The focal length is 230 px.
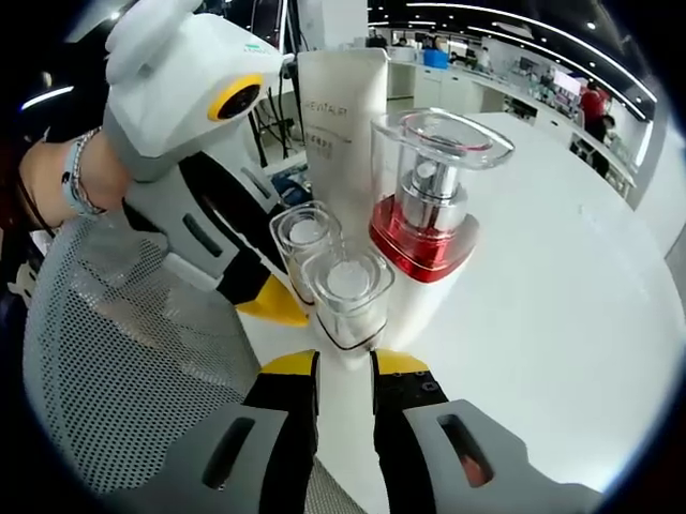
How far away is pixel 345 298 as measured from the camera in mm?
73

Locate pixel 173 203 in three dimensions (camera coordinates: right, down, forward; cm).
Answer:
(-8.0, -2.3, 8.2)

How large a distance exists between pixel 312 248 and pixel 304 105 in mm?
72

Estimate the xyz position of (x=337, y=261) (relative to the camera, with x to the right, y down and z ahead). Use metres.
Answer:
(-0.003, 0.003, 0.083)

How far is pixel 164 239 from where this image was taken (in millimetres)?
78

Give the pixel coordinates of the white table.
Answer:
(557,321)

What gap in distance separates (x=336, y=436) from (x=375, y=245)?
0.147 meters

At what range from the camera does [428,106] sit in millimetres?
2284

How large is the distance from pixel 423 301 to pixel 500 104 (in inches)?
139.85

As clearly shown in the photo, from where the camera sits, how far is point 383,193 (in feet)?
0.293

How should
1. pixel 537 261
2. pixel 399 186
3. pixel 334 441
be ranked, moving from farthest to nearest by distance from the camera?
pixel 537 261 > pixel 334 441 > pixel 399 186

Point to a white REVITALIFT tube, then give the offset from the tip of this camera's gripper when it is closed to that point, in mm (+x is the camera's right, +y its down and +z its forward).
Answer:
(338, 117), offset (-14, -110, -48)

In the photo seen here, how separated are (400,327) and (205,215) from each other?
115 mm

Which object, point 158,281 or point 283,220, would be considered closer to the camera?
point 283,220

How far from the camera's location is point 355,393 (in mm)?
150

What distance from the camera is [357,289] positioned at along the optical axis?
0.075 m

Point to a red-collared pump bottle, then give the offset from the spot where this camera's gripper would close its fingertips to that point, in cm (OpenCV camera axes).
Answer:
(434,203), offset (1.6, -7.0, -6.4)

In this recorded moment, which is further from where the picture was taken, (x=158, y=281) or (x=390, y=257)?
(x=158, y=281)

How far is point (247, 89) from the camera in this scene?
0.068 m

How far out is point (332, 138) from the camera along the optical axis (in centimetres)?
8.8
